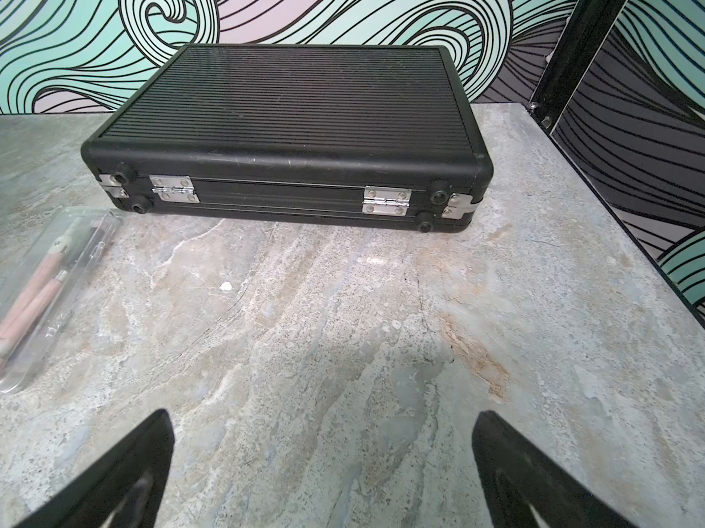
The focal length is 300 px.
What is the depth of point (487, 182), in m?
0.21
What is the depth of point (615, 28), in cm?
29.6
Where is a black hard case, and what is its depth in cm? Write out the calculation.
Pixel: (286, 132)
Endpoints: (90, 135), (483, 140)
Apparent size = √((483 − 90)² + (140 − 135)²) = 393 px
Real size ≈ 30.0 cm
Distance from the camera = focal length × real size ÷ apparent size = 300 × 30.0 ÷ 393 = 22.9 cm
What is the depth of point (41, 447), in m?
0.16
